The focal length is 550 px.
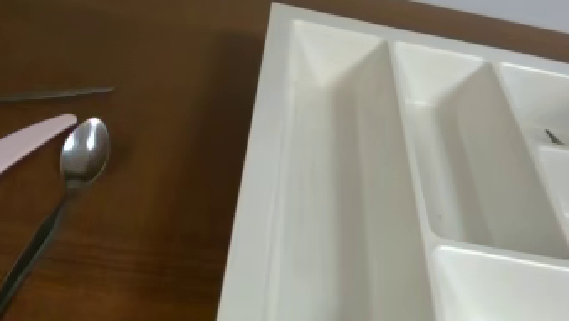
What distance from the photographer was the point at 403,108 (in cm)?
34.2

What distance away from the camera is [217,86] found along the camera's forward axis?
409 millimetres

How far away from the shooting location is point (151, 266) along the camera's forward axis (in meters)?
0.277

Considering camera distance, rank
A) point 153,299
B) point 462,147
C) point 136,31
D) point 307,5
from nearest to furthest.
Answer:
point 153,299 → point 462,147 → point 136,31 → point 307,5

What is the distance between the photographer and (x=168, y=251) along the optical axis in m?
0.287

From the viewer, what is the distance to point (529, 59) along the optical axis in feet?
1.406

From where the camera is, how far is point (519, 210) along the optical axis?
1.051 ft

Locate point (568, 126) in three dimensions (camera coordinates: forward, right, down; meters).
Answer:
(0.447, 0.233, -0.027)

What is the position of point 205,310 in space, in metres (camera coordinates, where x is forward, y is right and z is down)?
(0.264, -0.038, 0.073)

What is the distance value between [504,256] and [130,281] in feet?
0.597

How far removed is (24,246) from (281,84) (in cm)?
16.5

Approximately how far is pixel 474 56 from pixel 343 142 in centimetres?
12.6

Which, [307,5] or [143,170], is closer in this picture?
[143,170]

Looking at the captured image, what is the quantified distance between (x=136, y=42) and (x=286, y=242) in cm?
22.3

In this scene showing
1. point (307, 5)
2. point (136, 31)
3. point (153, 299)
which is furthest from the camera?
point (307, 5)

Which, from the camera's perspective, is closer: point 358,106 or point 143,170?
point 143,170

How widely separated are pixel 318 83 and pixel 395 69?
68mm

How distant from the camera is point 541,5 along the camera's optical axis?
611 millimetres

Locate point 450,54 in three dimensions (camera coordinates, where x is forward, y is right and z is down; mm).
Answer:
(413, 126, -80)

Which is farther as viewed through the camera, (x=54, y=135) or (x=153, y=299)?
(x=54, y=135)

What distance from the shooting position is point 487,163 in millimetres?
367

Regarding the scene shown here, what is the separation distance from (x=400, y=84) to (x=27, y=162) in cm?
23.6

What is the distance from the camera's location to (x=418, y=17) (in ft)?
1.900
